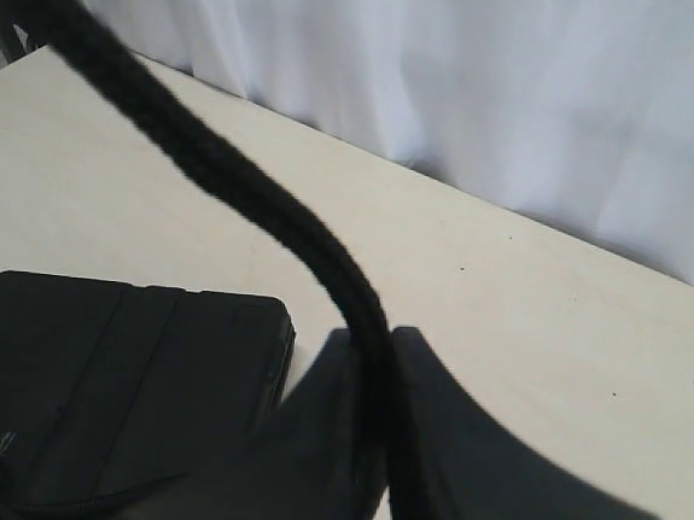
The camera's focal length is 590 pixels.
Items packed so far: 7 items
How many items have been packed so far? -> 7 items
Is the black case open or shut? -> It looks shut
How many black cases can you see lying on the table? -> One
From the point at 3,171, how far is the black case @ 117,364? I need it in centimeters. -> Around 33 cm
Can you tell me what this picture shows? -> A black case lies on a pale tabletop in front of a whitish curtain, with a blurry black cord and dark gripper parts close to the camera.
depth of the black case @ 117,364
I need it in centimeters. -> Around 37 cm
